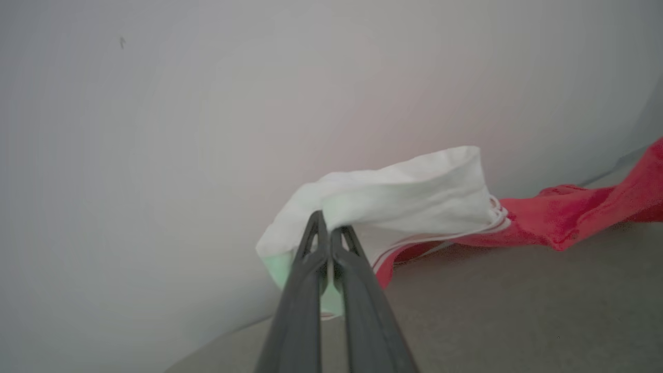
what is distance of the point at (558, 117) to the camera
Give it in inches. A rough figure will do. About 14 inches
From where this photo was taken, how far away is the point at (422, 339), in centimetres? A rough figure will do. About 27 centimetres
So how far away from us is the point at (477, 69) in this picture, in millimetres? About 305 millimetres
